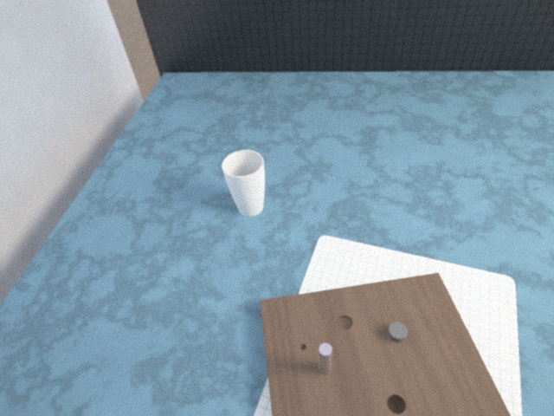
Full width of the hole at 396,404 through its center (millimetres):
16 millimeters
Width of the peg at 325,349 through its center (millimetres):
11 millimeters
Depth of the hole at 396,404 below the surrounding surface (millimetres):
11 millimeters
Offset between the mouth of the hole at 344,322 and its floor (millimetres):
4 millimeters
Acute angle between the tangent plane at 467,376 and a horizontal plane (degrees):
0 deg
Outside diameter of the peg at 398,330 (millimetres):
17 millimeters
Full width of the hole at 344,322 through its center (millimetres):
16 millimeters
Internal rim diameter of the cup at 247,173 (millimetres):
48 millimeters
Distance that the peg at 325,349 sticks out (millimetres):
43 millimeters
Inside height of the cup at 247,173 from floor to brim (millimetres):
74 millimeters
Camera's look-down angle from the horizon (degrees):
46 deg
